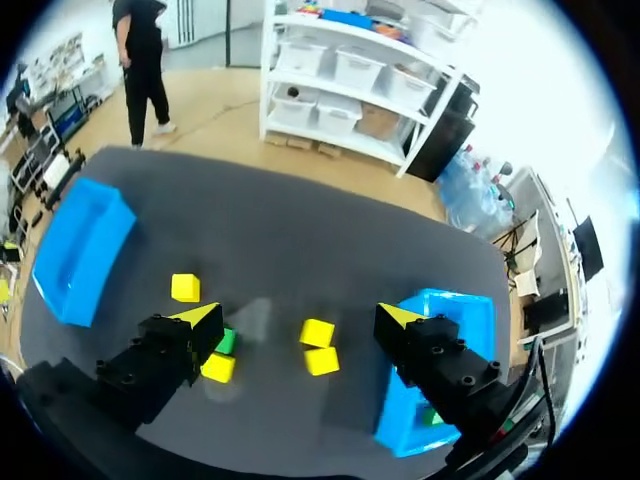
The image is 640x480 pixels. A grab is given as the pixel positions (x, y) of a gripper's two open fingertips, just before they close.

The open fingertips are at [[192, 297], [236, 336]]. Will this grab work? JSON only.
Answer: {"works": false, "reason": "finger_hits_object"}

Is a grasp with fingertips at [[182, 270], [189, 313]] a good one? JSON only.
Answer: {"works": true}

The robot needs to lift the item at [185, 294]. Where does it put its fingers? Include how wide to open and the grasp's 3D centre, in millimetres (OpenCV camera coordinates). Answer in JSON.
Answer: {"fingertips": [[188, 315], [191, 266]], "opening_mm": 67, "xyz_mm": [-154, 74, 237]}

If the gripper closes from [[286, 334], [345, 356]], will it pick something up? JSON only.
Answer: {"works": true}

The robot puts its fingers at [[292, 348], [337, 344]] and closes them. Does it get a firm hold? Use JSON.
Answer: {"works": true}

